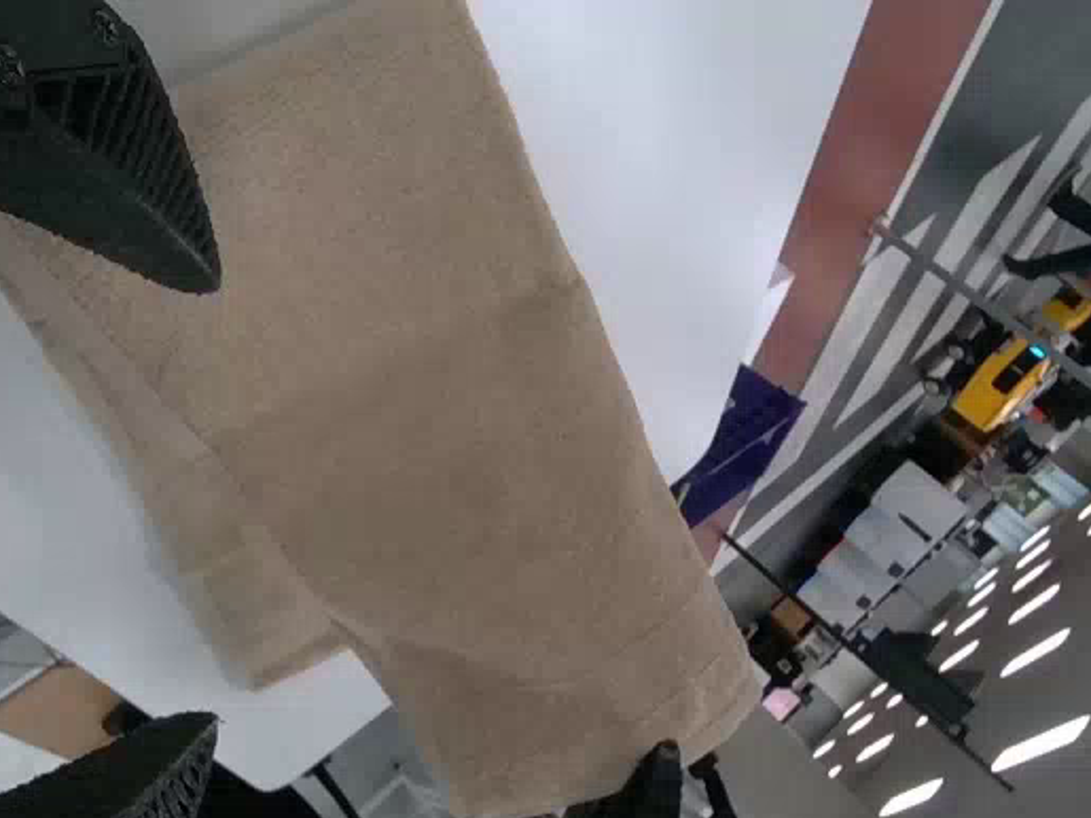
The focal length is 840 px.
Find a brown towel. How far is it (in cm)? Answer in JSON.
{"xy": [384, 446], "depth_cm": 31.4}
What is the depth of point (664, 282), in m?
0.595
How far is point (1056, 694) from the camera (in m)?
6.365
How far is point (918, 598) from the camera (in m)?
9.269
